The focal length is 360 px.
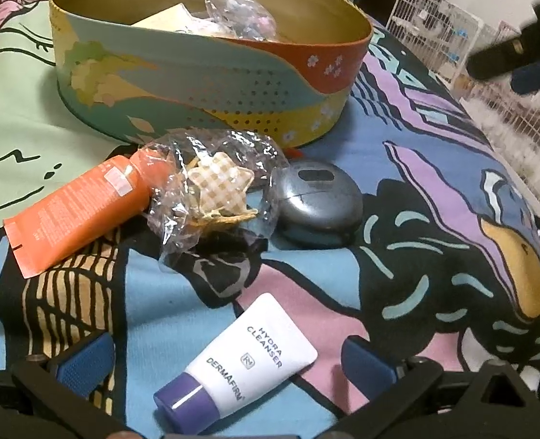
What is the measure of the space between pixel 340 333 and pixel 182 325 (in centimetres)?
7.5

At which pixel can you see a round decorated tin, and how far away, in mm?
(216, 87), 196 mm

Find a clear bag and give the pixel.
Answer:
(216,184)

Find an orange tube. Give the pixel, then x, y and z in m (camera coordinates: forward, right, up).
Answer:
[81,213], at (0.161, -0.093, 0.004)

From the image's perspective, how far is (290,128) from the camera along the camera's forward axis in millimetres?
241

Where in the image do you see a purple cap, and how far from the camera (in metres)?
(187,404), 0.115 metres

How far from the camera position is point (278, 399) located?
139 mm

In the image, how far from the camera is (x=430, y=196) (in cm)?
26.5

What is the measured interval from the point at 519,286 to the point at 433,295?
0.305 feet

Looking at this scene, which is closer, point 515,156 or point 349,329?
point 349,329

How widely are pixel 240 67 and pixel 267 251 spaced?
102mm

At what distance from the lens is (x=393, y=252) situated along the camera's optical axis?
205mm

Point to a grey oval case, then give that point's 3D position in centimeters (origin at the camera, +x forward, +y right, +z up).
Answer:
(315, 204), at (19.7, 2.5, 0.9)

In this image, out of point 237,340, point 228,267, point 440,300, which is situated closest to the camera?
point 237,340

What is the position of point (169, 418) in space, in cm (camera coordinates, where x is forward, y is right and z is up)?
(11.8, -3.7, -7.5)

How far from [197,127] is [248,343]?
13.7 centimetres

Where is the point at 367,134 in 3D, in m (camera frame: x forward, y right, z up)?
(0.300, 0.085, 0.074)

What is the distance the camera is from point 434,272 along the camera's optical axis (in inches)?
7.95

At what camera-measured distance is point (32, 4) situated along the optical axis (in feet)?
1.128

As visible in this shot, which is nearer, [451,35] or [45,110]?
[45,110]

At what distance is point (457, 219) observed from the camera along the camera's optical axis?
10.16 inches

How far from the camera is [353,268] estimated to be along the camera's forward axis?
187 mm
